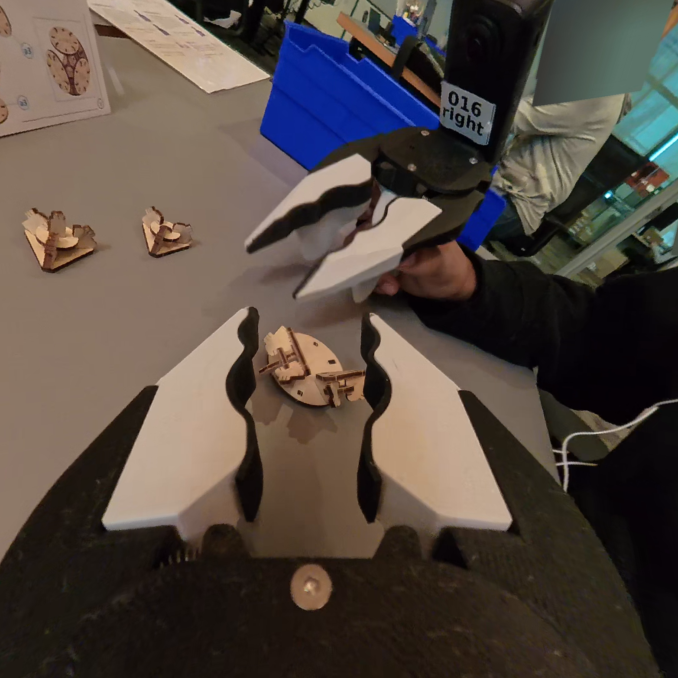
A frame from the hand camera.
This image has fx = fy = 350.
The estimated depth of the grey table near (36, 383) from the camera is 5.2 inches.
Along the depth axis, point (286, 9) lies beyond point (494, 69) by 136.8 inches.
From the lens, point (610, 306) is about 14.6 inches away.
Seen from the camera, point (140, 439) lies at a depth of 2.9 inches.
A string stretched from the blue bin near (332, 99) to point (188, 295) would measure 11.1 inches.
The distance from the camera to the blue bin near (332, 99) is 14.3 inches.
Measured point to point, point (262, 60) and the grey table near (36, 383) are 156.5 inches apart.
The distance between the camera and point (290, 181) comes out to 14.8 inches.
